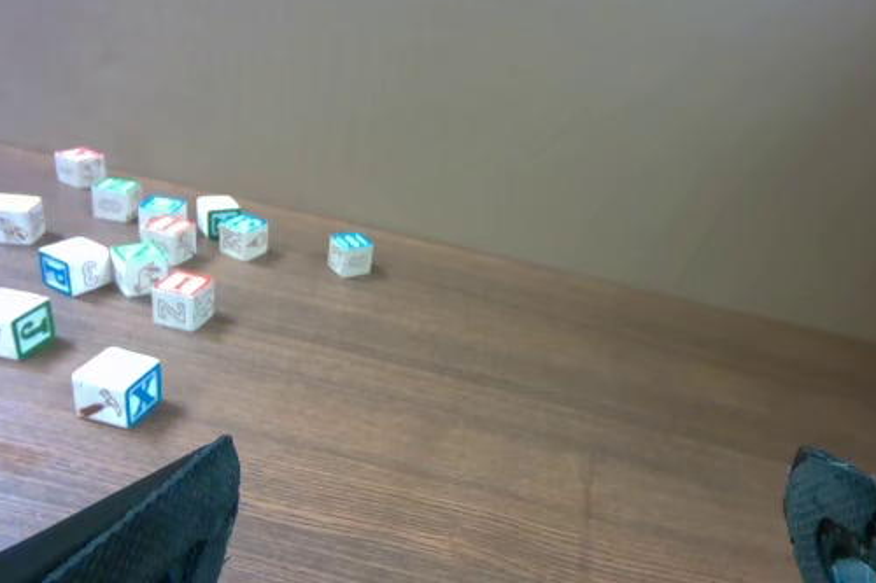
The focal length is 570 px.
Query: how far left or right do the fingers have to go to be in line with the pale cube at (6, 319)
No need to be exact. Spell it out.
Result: Thirty centimetres to the left
